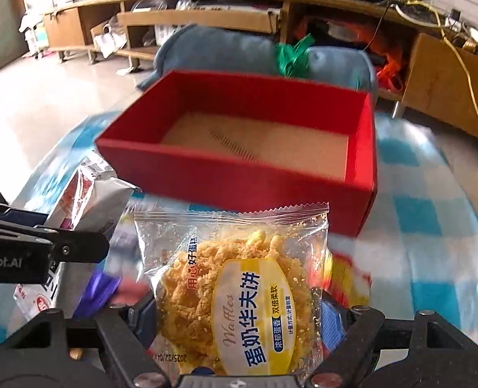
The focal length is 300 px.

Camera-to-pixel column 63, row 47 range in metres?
1.401

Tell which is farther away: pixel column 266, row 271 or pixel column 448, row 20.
pixel column 448, row 20

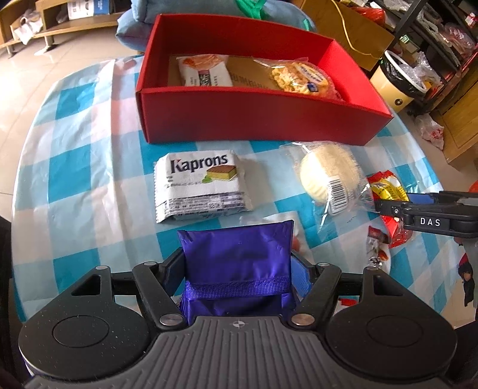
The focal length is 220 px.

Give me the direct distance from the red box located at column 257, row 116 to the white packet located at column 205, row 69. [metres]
0.105

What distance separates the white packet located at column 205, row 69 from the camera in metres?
0.234

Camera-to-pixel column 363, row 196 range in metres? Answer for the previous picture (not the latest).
0.235

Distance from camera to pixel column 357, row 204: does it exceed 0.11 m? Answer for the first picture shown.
Yep.

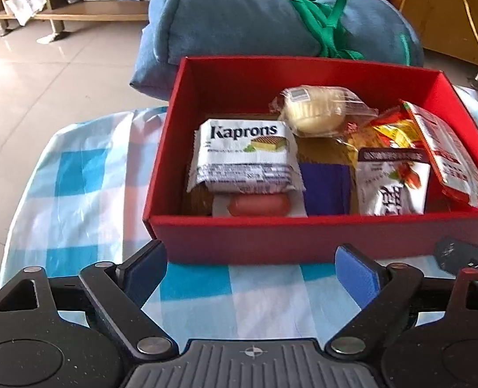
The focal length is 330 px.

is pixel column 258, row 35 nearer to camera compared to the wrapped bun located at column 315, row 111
Nope.

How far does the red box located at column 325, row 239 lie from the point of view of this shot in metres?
0.217

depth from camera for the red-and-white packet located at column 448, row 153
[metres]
0.225

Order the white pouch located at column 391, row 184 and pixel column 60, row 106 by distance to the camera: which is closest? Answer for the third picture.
white pouch located at column 391, row 184

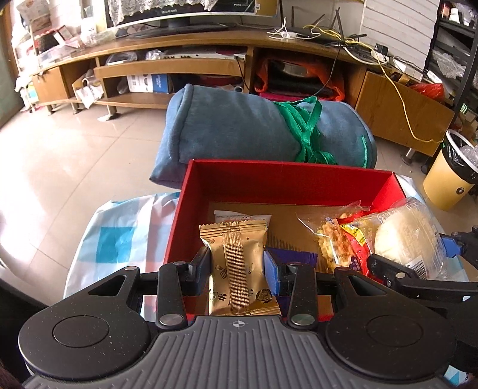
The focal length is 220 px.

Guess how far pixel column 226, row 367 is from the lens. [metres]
0.042

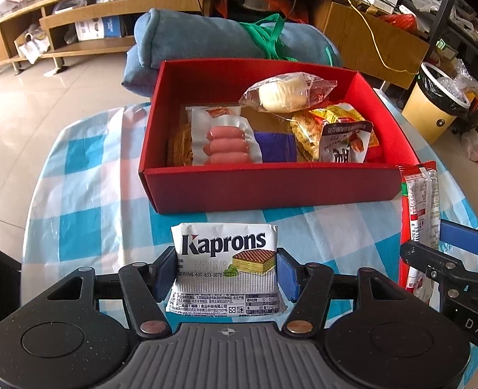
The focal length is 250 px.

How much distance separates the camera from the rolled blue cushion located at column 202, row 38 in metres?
0.298

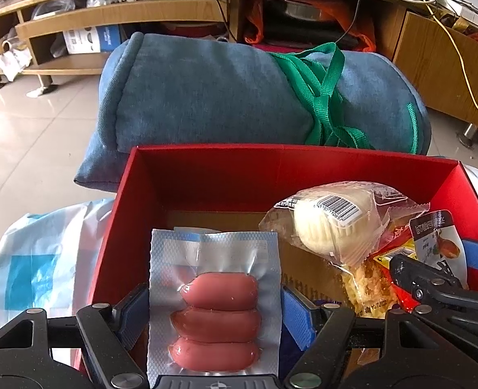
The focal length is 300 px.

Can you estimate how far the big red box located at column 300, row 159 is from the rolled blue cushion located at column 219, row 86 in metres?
0.098

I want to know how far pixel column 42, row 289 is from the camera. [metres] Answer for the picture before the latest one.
0.181

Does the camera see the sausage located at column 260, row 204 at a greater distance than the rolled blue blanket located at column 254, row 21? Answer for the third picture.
Nope.

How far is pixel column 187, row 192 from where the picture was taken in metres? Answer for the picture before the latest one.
0.211

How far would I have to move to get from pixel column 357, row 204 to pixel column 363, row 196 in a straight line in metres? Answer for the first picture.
0.011

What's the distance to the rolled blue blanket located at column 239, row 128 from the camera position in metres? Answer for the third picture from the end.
0.294

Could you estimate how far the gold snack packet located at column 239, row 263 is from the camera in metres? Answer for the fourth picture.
0.146

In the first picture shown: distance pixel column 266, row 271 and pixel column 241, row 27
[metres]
0.919

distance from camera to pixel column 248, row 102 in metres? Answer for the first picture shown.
0.409

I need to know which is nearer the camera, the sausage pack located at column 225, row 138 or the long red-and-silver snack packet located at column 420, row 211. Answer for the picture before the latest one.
long red-and-silver snack packet

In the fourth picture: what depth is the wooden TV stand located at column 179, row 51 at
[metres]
0.682

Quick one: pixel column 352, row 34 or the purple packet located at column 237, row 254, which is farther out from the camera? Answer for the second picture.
pixel column 352, row 34

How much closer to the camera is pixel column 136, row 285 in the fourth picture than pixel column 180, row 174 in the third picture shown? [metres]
0.191

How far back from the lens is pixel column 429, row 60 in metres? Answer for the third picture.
0.920

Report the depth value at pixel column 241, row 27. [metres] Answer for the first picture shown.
0.851

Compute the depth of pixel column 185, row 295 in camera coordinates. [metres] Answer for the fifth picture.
0.126

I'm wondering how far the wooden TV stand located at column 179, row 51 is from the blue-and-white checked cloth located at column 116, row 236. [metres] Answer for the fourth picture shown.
0.741

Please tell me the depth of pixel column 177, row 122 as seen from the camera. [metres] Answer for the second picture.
0.185

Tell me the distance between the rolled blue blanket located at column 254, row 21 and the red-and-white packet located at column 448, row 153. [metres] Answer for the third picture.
0.245

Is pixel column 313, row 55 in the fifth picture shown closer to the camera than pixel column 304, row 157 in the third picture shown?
Nope.

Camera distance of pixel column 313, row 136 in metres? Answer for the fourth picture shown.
0.332

